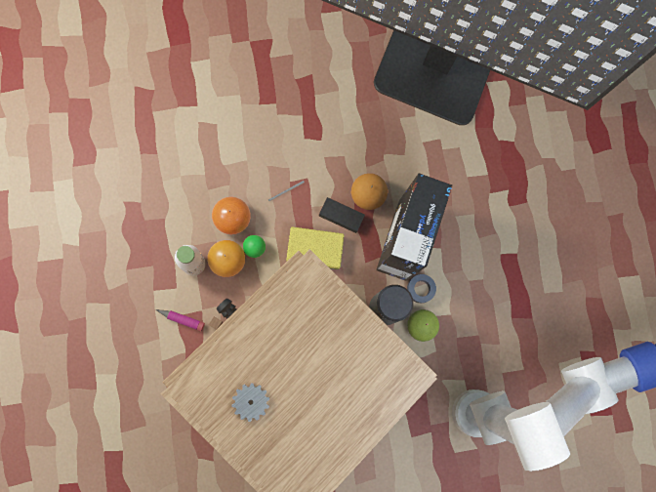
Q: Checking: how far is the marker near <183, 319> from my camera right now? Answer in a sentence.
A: I'd say 1.28 meters.
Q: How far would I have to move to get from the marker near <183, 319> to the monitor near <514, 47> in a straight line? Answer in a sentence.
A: My estimate is 0.78 meters.
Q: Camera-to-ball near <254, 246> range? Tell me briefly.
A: About 1.29 meters from the camera.
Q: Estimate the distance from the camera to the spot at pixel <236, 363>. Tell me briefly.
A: Roughly 1.02 meters.
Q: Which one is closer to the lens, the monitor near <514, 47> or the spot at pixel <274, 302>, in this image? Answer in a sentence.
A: The spot at pixel <274, 302> is closer.
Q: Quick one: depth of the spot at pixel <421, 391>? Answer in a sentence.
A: That's 1.03 meters.
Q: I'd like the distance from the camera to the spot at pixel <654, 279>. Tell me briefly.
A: Looks like 1.37 meters.
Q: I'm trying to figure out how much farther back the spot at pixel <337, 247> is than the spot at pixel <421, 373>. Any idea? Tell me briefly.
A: Something like 0.28 meters.
